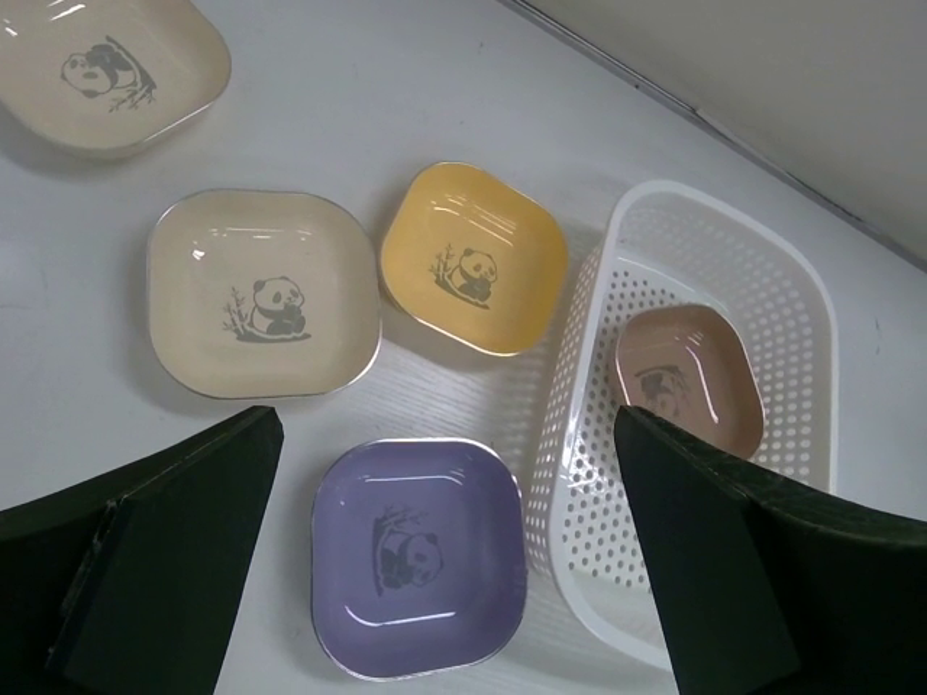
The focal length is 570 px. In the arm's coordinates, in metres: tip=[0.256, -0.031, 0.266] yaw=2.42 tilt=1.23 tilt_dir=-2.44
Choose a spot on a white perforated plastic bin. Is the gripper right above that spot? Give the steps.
White perforated plastic bin: pixel (677, 246)
Where the gripper would land: (324, 489)
Error right in the image ≈ 0.298 m
Error up in the image ≈ 0.220 m
Image right, in the arm's axes = (cos(yaw), sin(yaw)) = (cos(2.42), sin(2.42)) = (-0.751, 0.661)
Image up, in the arm's axes = (-sin(yaw), cos(yaw)) = (-0.661, -0.751)
Move = error right · image right + error up · image up = 0.298 · (-0.751, 0.661) + 0.220 · (-0.661, -0.751) = (-0.369, 0.032) m
Goal = tip + move = (0.256, -0.031) + (-0.369, 0.032) = (-0.113, 0.001) m
Length of the move = √((-0.369)² + 0.032²) = 0.370 m
Lined up (within 0.02 m)? 0.370 ≥ 0.02, so no
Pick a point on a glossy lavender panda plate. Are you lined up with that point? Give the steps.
Glossy lavender panda plate: pixel (420, 571)
Where the gripper would land: (324, 489)
Error right in the image ≈ 0.072 m
Error up in the image ≈ -0.051 m
Image right, in the arm's axes = (cos(yaw), sin(yaw)) = (cos(2.42), sin(2.42)) = (-0.751, 0.661)
Image up, in the arm's axes = (-sin(yaw), cos(yaw)) = (-0.661, -0.751)
Move = error right · image right + error up · image up = 0.072 · (-0.751, 0.661) + (-0.051) · (-0.661, -0.751) = (-0.020, 0.086) m
Goal = tip + move = (0.256, -0.031) + (-0.020, 0.086) = (0.236, 0.055) m
Length of the move = √((-0.020)² + 0.086²) = 0.088 m
Lined up (within 0.02 m)? 0.088 ≥ 0.02, so no
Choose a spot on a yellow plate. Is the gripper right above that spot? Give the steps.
Yellow plate: pixel (474, 257)
Where the gripper would land: (324, 489)
Error right in the image ≈ 0.111 m
Error up in the image ≈ 0.191 m
Image right, in the arm's axes = (cos(yaw), sin(yaw)) = (cos(2.42), sin(2.42)) = (-0.751, 0.661)
Image up, in the arm's axes = (-sin(yaw), cos(yaw)) = (-0.661, -0.751)
Move = error right · image right + error up · image up = 0.111 · (-0.751, 0.661) + 0.191 · (-0.661, -0.751) = (-0.210, -0.070) m
Goal = tip + move = (0.256, -0.031) + (-0.210, -0.070) = (0.046, -0.101) m
Length of the move = √((-0.210)² + (-0.070)²) = 0.221 m
Lined up (within 0.02 m)? 0.221 ≥ 0.02, so no
